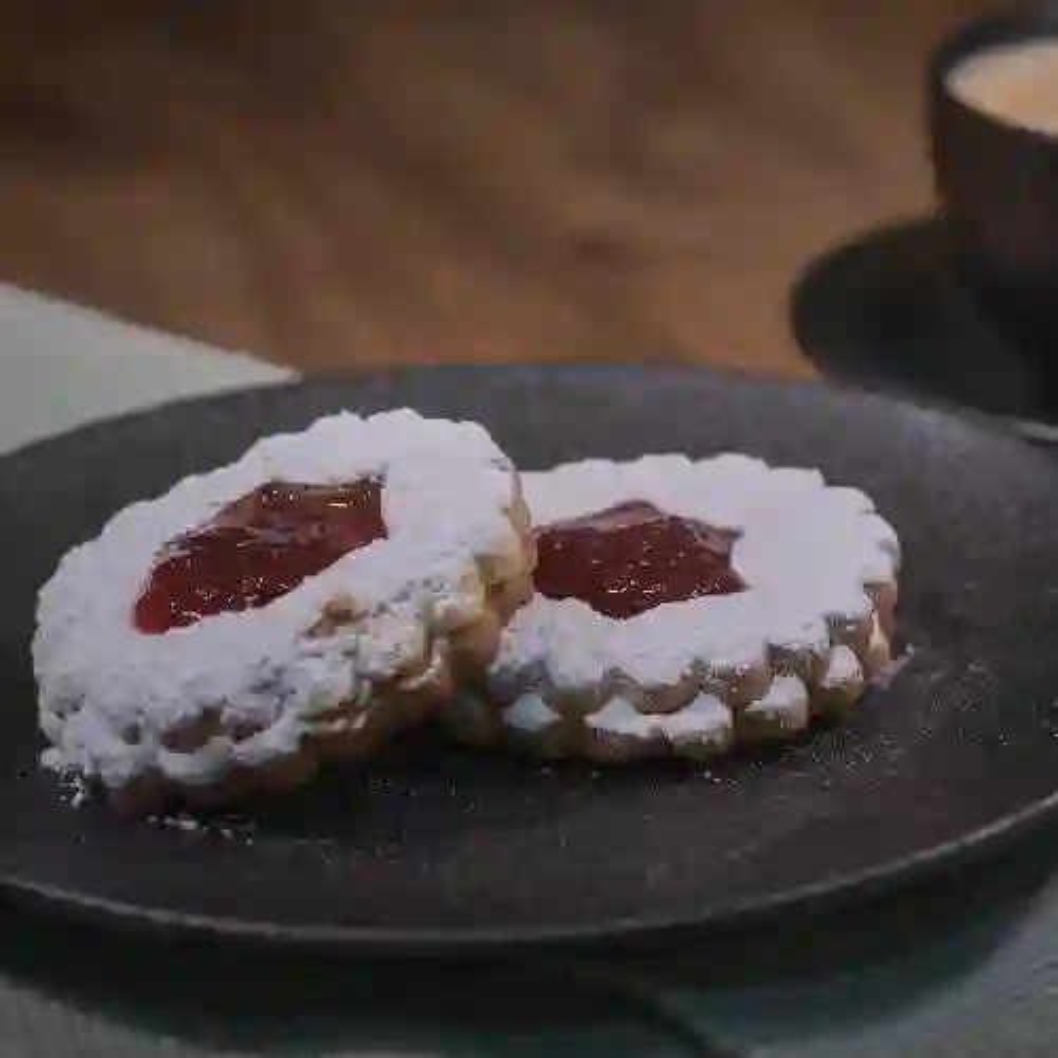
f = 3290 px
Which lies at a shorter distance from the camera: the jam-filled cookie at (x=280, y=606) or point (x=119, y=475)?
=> The jam-filled cookie at (x=280, y=606).
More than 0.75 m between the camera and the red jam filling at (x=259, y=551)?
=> No.
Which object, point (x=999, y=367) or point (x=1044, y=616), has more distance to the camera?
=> Point (x=999, y=367).
